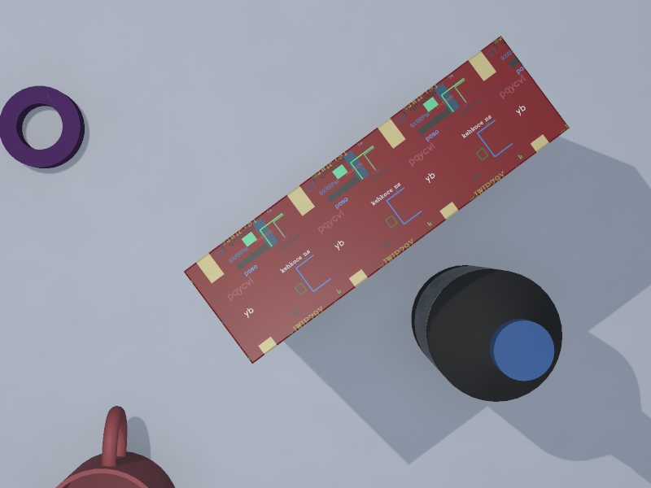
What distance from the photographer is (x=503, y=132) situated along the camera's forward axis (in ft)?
2.395

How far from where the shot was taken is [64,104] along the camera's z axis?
993 millimetres

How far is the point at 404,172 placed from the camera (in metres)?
0.730

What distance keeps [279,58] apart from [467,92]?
305 mm

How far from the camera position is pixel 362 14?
39.83 inches

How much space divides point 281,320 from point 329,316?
28.3 centimetres

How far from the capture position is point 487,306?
78.7 cm

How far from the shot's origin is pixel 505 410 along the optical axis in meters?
1.012

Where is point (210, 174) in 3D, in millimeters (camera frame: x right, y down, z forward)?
(-81, -49, 1012)

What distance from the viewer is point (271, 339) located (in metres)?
0.730

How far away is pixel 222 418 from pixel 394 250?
32.5 centimetres

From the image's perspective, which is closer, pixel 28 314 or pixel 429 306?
pixel 429 306

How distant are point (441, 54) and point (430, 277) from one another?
157 mm

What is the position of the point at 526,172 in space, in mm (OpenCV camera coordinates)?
(141, -50, 1012)

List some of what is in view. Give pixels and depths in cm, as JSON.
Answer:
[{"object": "bottle", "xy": [487, 331], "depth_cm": 75.2}]

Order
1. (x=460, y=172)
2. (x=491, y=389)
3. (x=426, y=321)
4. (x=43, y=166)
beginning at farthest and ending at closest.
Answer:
(x=43, y=166)
(x=426, y=321)
(x=491, y=389)
(x=460, y=172)

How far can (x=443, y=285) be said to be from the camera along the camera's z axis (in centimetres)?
87.8

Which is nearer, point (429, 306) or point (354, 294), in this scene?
point (429, 306)
